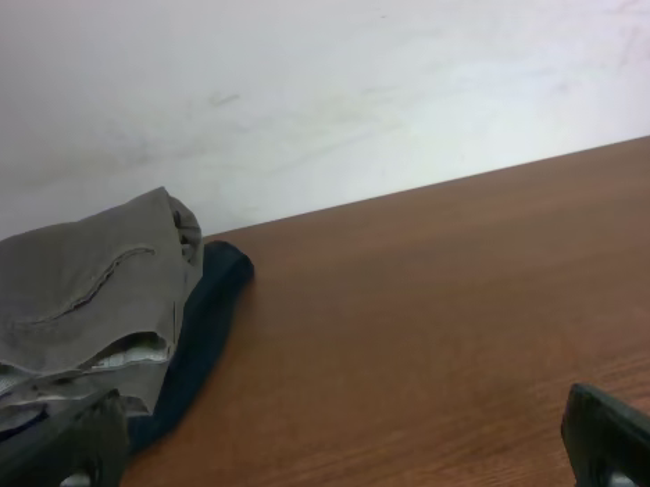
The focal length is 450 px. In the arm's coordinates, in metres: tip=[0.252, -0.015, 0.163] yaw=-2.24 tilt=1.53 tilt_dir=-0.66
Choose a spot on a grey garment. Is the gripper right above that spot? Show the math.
Grey garment: pixel (56, 312)
Where the gripper would land: below the picture
Gap right in the picture ≈ -0.251 m
Gap up in the picture ≈ 0.221 m
Picture right, in the arm's axes = (cos(yaw), sin(yaw)) = (cos(-2.24), sin(-2.24)) = (-0.620, -0.784)
Picture up, in the arm's axes = (-sin(yaw), cos(yaw)) = (0.784, -0.620)
Move = gap right * picture right + gap up * picture up = -0.251 * (-0.620, -0.784) + 0.221 * (0.784, -0.620) = (0.329, 0.060) m
New position = tip + move = (0.252, -0.015) + (0.329, 0.060) = (0.581, 0.045) m
Distance to move = sqrt(0.329^2 + 0.060^2) = 0.334 m
Lined up (within 0.02 m)? 0.334 >= 0.02, so no
